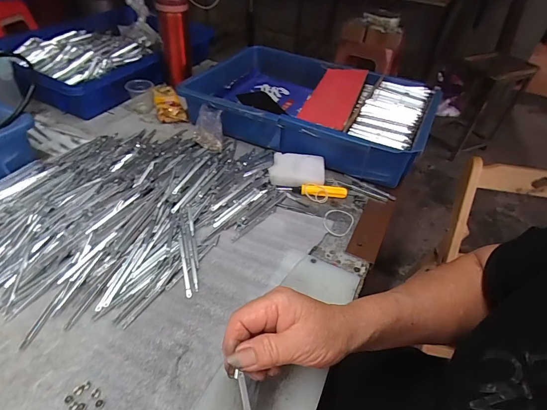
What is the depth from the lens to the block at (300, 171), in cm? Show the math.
Edge pixels: (268, 168), (325, 172)
True span parallel to the image plane ≈ 9.2 cm
Span in pixels = √((325 − 268)² + (172 − 168)²) = 57 px
Focal length ≈ 330 px
Distance = focal length × true span / span in pixels = 330 × 9.2 / 57 = 53.3 cm
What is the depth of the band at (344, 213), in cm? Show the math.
Edge pixels: (323, 223), (354, 223)
True span parallel to the image plane ≈ 4.4 cm
Span in pixels = 354 − 323 = 31 px
Distance = focal length × true span / span in pixels = 330 × 4.4 / 31 = 46.8 cm
